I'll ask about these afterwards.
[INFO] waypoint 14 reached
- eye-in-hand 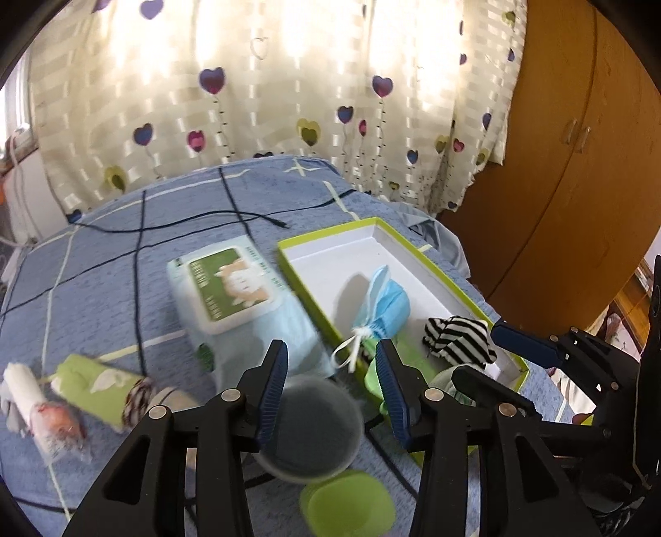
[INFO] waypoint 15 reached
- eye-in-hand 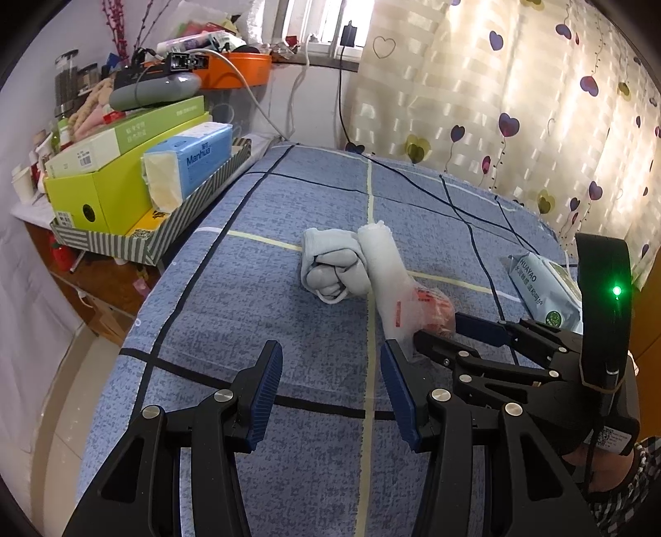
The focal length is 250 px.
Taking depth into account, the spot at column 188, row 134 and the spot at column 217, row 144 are 0.045 meters apart.
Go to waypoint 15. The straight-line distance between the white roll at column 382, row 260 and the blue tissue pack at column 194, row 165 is 0.239 meters.
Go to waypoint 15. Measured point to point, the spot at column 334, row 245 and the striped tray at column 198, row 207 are 0.202 meters apart.
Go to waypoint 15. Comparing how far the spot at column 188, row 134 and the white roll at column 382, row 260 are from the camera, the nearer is the white roll at column 382, row 260.
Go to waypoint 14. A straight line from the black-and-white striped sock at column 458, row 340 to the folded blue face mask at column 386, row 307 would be 0.077 meters long.
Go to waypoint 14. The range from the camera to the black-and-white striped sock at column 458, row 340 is 0.203 meters.
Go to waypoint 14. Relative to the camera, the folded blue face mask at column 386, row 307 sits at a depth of 0.205 meters.
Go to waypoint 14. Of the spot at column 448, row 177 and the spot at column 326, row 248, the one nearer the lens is the spot at column 326, row 248.
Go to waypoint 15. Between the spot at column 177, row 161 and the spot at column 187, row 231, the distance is 0.093 meters.
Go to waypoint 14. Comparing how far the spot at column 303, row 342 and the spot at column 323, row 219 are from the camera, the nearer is the spot at column 303, row 342.
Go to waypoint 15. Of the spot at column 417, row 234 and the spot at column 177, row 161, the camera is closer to the spot at column 177, row 161.
